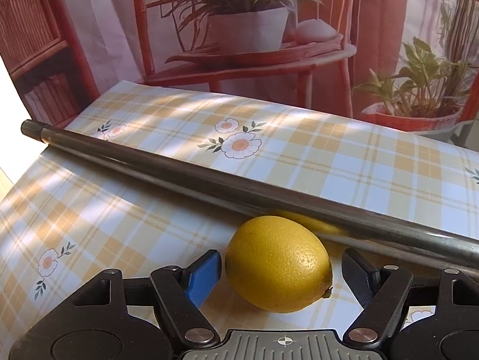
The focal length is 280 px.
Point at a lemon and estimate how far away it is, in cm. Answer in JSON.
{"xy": [276, 263], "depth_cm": 14.0}
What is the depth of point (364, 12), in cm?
45.4
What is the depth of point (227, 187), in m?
0.204
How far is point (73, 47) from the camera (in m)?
0.356
